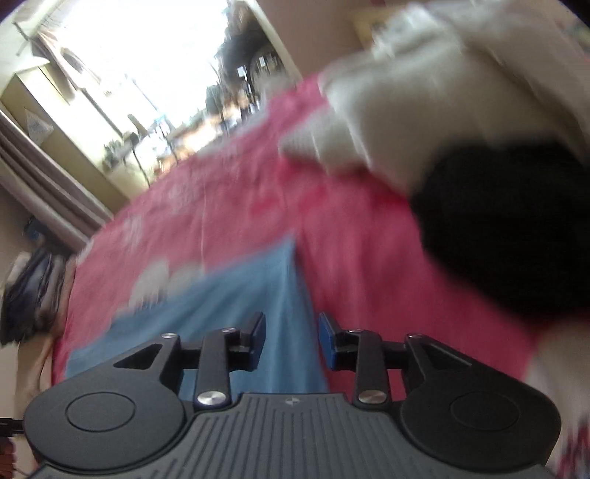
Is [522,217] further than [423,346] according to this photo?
Yes

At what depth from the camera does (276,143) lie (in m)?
0.448

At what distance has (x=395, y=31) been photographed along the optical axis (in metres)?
0.258

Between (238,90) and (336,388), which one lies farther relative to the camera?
(238,90)

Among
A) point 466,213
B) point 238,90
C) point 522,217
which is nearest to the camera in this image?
point 522,217

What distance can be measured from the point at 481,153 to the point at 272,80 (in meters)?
1.739

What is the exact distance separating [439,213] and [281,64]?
1800 mm

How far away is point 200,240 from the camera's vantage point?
0.376 metres

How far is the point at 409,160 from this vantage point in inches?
8.85

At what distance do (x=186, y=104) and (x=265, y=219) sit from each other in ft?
8.290

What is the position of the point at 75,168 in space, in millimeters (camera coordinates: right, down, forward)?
(-1523, -591, 1411)

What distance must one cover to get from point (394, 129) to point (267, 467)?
0.834ft

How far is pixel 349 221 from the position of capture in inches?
10.75

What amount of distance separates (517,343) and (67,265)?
943 mm

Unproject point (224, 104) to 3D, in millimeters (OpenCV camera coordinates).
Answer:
(-561, -1210, 1959)

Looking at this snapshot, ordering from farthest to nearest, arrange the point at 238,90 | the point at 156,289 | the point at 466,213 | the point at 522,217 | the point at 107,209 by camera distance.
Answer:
the point at 238,90 > the point at 107,209 > the point at 156,289 > the point at 466,213 > the point at 522,217

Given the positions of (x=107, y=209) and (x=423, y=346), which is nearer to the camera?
(x=423, y=346)

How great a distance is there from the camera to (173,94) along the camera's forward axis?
2.104 metres

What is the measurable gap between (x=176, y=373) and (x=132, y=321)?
33.8 cm

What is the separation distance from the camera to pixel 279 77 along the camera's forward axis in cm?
151.7

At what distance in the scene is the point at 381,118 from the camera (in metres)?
0.223

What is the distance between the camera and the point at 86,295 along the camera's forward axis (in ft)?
1.619

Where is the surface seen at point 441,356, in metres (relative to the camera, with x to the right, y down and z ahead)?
(0.046, 0.032, 0.072)
